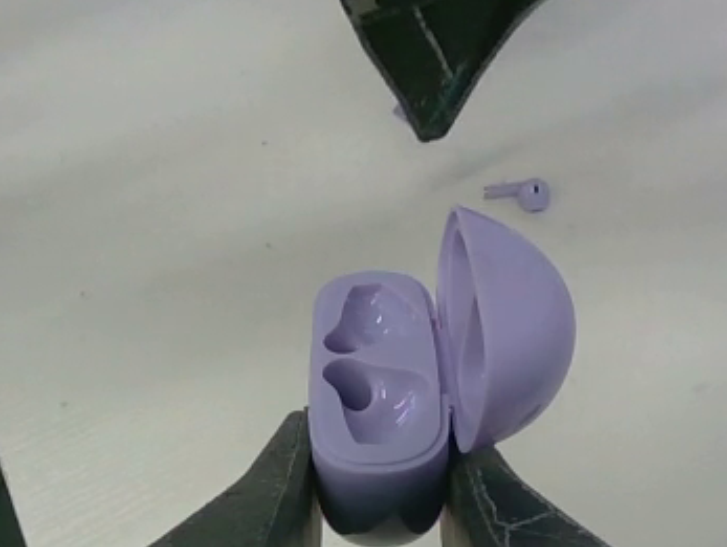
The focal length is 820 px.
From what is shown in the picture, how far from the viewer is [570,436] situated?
1.091 feet

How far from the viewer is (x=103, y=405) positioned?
0.360m

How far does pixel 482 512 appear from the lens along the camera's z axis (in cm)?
9.5

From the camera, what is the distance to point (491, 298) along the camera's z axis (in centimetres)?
11.4

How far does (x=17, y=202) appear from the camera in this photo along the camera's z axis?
433mm

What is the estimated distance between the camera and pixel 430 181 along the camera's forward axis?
0.418 m

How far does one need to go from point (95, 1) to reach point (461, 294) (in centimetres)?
47.0

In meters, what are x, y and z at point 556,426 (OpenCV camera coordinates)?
(0.081, 0.064, 0.336)

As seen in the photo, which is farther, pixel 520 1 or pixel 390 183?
pixel 390 183

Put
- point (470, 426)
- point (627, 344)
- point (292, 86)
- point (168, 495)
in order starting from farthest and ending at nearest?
1. point (292, 86)
2. point (627, 344)
3. point (168, 495)
4. point (470, 426)

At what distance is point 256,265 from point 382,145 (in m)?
0.096

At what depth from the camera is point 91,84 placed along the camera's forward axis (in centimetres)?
48.0

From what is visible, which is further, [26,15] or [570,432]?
[26,15]

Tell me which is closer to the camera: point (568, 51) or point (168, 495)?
point (168, 495)

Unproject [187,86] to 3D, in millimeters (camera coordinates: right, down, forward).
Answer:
(-98, -104, 473)

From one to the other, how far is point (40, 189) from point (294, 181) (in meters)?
0.134

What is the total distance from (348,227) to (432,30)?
12.3 centimetres

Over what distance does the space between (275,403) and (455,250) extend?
0.779ft

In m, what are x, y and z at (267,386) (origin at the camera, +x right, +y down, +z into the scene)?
(-0.042, 0.050, 0.358)

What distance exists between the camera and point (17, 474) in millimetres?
345

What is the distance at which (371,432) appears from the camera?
119mm

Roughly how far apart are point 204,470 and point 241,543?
26.4cm

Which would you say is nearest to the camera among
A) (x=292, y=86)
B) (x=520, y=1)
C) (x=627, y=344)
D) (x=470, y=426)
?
(x=470, y=426)
